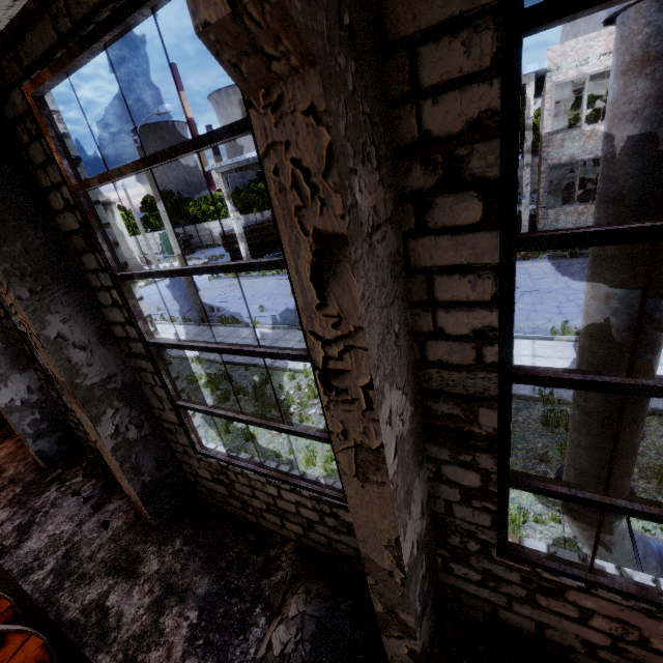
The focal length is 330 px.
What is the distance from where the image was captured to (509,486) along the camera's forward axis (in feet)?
9.31

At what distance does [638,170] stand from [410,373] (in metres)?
2.13

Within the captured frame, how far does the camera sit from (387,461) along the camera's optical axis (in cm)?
221

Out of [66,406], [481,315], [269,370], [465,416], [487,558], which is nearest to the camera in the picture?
[481,315]

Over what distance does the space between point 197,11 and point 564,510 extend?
5487 millimetres

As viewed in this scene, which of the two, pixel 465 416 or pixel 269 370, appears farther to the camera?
pixel 269 370

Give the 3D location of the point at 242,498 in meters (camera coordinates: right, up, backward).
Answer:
(-1.44, -2.72, -5.39)

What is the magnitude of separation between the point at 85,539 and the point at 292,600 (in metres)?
4.27

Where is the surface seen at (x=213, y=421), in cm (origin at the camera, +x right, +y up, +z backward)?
(-333, -254, -940)

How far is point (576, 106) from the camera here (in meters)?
34.8

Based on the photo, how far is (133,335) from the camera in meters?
4.68

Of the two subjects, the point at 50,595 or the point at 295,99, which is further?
the point at 50,595

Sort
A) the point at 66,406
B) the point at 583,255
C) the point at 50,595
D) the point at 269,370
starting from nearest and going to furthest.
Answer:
the point at 50,595 < the point at 66,406 < the point at 269,370 < the point at 583,255

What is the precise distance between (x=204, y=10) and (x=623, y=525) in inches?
225

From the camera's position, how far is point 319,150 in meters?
1.48

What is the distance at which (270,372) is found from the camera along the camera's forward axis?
1134cm

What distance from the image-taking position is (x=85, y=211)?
12.9ft

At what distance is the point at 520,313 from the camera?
460 inches

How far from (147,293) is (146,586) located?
27586 millimetres

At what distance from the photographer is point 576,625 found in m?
3.16

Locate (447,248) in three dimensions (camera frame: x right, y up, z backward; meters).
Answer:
(0.76, 0.55, -2.18)

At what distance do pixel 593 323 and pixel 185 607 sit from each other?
617cm
